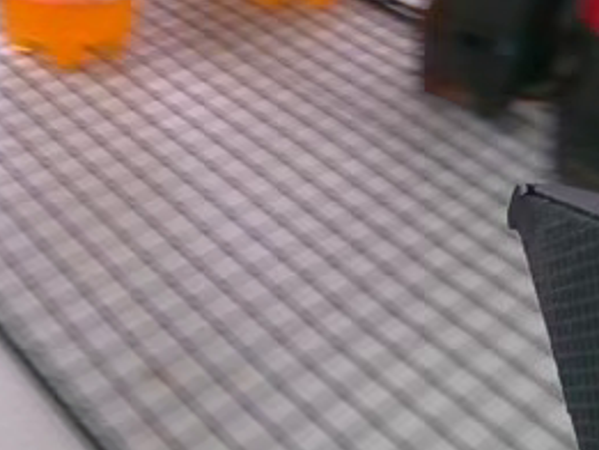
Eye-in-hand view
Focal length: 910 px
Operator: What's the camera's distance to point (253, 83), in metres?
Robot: approx. 0.397 metres
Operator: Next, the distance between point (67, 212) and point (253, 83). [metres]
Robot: approx. 0.116 metres
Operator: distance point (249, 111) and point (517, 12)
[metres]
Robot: approx. 0.110 metres
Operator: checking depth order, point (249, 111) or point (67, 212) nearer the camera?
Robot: point (67, 212)
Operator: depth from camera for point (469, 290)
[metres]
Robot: approx. 0.320 metres
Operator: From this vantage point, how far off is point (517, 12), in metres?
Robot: approx. 0.351 metres
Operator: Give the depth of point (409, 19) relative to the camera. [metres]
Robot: approx. 0.454 metres
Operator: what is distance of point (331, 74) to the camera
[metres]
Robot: approx. 0.409 metres
